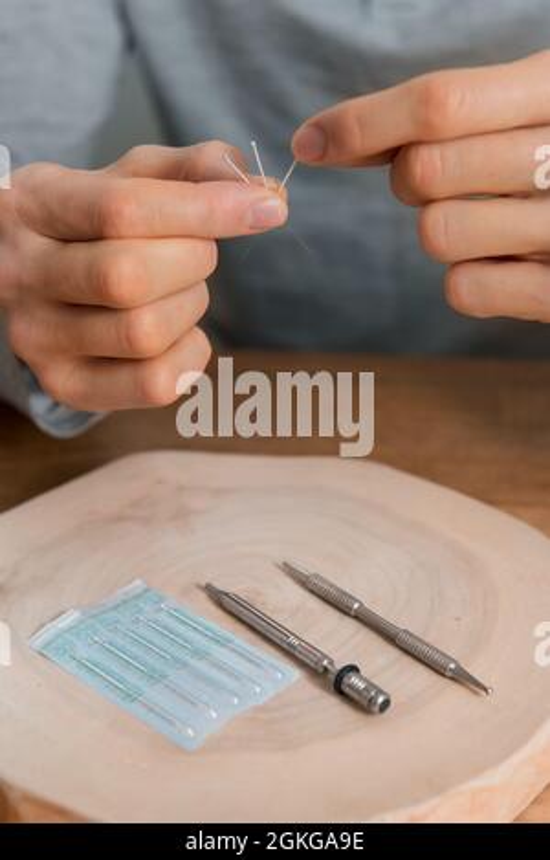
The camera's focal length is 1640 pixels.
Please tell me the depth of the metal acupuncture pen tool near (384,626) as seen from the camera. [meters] Roughly 0.633 meters from the viewpoint.
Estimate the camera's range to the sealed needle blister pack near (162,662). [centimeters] Around 62.1 centimeters.
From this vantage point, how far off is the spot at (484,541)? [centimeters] It's about 68.9 centimeters away.
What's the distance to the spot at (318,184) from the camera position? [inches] Depth: 35.5 inches.
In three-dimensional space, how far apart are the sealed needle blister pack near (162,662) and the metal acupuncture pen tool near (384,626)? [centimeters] About 8.7 centimeters apart.
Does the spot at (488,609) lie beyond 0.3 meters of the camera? yes
